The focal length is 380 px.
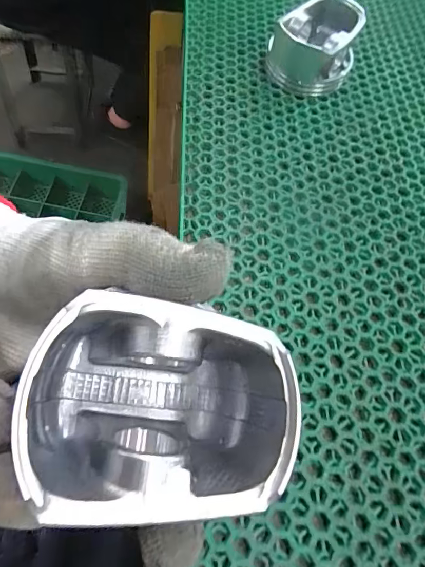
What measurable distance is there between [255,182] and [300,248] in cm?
6.3

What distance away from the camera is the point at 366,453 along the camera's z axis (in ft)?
0.74

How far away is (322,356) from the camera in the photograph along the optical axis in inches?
9.70

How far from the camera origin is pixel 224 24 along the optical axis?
37.4 cm

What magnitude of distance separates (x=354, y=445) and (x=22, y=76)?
55.18 inches

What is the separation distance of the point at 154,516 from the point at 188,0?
0.46 m

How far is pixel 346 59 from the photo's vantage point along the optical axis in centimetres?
33.8

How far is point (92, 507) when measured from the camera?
95 millimetres

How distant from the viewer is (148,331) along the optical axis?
10.9cm

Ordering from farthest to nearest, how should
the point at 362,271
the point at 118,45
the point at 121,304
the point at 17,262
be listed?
the point at 118,45 > the point at 362,271 > the point at 17,262 > the point at 121,304

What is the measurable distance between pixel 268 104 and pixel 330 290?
17.8 centimetres

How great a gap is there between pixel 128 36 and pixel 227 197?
25.31 inches

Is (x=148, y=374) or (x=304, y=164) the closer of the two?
(x=148, y=374)

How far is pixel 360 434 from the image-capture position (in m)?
0.23

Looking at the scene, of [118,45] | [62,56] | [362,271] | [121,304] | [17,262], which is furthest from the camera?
[62,56]

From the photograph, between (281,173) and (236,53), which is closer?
(281,173)

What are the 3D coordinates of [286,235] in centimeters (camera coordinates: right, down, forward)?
(5.2, -3.5, 28.0)

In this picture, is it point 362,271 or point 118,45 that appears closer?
point 362,271

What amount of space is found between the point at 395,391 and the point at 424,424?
0.072ft

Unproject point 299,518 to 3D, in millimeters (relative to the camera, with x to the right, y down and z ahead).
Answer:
(44, 120, 207)

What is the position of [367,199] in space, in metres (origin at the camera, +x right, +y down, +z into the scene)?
(0.118, -0.066, 0.302)

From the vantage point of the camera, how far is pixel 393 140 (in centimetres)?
33.2

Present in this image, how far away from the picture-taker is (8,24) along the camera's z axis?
2.380ft
